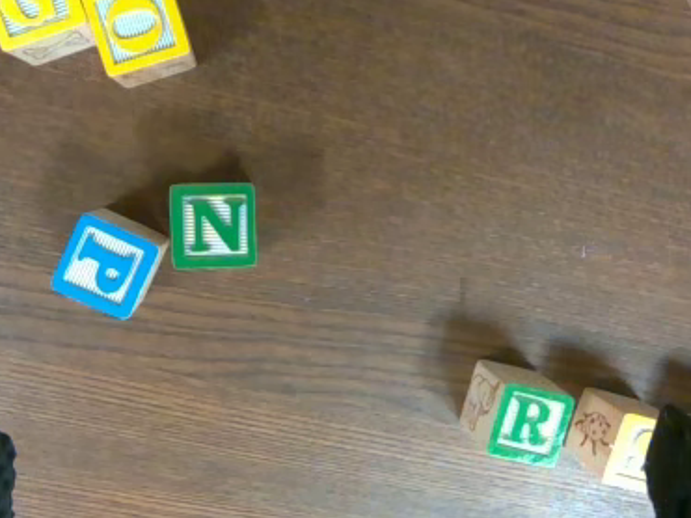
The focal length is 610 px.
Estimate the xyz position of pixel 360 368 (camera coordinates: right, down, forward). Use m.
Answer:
(0.006, 0.047, 0.262)

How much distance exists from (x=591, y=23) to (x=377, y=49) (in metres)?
0.093

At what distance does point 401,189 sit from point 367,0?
3.04 inches

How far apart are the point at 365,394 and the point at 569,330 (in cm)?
9.4

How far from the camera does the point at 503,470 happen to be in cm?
27.9

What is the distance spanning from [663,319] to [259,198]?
189 millimetres

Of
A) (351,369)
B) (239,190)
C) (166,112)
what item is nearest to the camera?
(239,190)

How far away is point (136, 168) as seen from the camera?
237 millimetres

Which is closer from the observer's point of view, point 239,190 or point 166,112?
point 239,190

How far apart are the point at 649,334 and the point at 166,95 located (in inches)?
9.23

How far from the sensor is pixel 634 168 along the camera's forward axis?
269mm

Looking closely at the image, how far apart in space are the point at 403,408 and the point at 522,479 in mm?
66

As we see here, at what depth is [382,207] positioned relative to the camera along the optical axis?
10.01 inches

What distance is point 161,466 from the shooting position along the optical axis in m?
0.255

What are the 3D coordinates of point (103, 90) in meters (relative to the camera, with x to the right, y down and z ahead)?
(-0.095, -0.066, 0.231)

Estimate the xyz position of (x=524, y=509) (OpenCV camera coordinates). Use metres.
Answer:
(0.081, 0.114, 0.284)

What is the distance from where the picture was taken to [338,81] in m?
0.244

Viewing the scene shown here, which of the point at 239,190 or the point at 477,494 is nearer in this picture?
the point at 239,190

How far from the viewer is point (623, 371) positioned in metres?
0.281

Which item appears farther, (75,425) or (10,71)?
(75,425)

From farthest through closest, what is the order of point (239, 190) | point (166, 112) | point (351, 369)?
point (351, 369) → point (166, 112) → point (239, 190)

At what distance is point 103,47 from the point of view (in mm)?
200

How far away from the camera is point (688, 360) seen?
0.285 m
